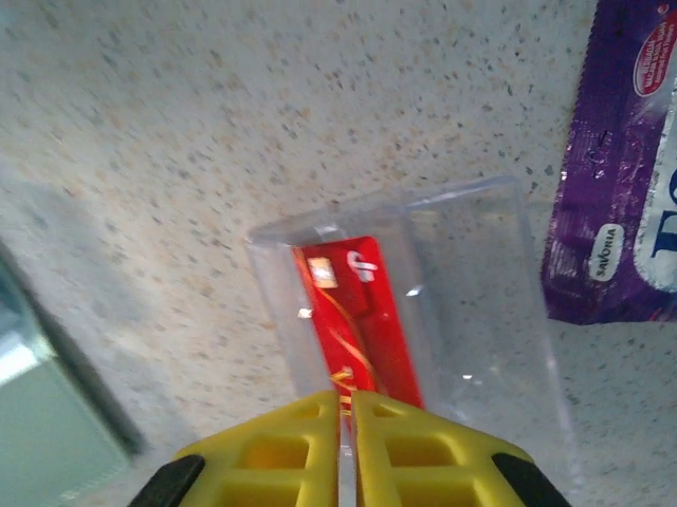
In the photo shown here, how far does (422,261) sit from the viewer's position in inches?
6.94

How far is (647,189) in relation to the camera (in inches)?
6.19

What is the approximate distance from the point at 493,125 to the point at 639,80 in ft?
0.182

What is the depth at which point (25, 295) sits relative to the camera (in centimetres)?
16.2

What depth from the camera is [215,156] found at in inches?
6.34

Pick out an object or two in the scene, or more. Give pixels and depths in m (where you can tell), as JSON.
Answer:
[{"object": "clear box", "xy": [476, 306]}, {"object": "red credit card", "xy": [354, 318], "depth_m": 0.140}, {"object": "purple snack packet", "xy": [619, 158], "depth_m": 0.163}]

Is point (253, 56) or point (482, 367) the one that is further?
point (482, 367)

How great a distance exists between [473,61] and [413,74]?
0.082 feet

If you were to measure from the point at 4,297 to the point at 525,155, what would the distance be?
215 mm

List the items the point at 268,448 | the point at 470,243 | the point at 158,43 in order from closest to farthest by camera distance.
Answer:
1. the point at 268,448
2. the point at 158,43
3. the point at 470,243

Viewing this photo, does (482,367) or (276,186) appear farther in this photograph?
(482,367)

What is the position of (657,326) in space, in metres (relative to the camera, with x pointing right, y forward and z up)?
(0.149, 0.193, -0.033)

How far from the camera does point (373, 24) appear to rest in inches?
6.24

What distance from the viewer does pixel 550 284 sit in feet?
0.589

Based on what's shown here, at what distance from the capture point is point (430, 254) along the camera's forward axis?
176 millimetres

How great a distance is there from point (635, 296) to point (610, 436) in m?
0.082

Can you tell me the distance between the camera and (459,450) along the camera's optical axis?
6.4cm

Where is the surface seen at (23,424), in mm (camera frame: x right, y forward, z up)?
(-127, 164, -67)
